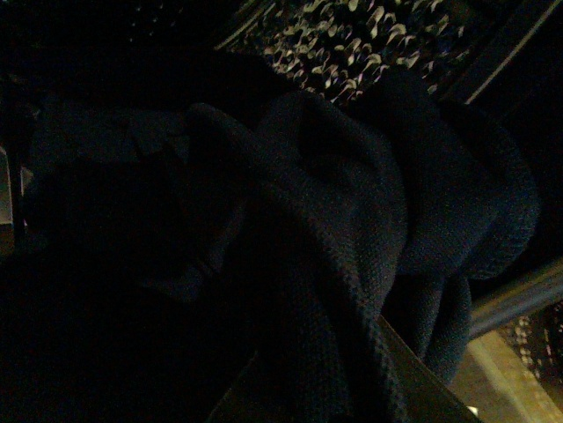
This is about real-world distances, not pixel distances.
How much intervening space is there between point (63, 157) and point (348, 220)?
8.67 inches

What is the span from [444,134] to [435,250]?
0.111 feet

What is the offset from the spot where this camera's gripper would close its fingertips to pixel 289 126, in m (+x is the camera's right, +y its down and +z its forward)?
(-0.008, -0.046, 0.007)

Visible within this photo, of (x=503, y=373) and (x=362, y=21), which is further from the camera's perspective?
(x=503, y=373)

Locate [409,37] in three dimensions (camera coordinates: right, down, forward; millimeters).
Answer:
(114, -160, 311)

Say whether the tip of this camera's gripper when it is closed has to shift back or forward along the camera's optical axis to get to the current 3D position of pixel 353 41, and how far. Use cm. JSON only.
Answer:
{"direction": "forward", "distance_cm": 24.5}

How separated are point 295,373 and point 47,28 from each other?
41.2 cm

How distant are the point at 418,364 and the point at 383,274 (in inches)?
0.74

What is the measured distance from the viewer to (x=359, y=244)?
7.7 centimetres

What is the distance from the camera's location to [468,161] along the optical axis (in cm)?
9.5

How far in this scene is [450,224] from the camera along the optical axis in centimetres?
8.5

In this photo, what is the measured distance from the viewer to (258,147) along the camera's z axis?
90 millimetres

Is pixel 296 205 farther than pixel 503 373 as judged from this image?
No

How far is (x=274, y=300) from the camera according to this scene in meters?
0.07

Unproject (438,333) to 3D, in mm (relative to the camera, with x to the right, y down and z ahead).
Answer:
(45, 33, 99)

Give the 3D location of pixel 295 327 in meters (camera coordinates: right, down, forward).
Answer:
(0.003, 0.020, 0.065)

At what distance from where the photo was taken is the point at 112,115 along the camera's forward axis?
0.854 ft

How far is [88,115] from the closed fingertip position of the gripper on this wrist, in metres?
0.25

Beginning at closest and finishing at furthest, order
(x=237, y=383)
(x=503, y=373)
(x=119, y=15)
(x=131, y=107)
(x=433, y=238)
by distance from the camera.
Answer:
(x=237, y=383) < (x=433, y=238) < (x=131, y=107) < (x=119, y=15) < (x=503, y=373)

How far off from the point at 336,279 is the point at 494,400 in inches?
22.11

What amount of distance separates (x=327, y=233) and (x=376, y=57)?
32.0 centimetres

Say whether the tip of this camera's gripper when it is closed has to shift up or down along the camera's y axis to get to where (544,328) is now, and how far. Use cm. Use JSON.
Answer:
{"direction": "down", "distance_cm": 14.7}

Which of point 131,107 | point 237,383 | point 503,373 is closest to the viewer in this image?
point 237,383

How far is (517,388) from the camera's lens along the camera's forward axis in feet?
1.62

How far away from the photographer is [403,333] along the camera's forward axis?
0.10m

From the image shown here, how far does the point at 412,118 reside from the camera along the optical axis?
0.10 m

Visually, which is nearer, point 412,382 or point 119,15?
point 412,382
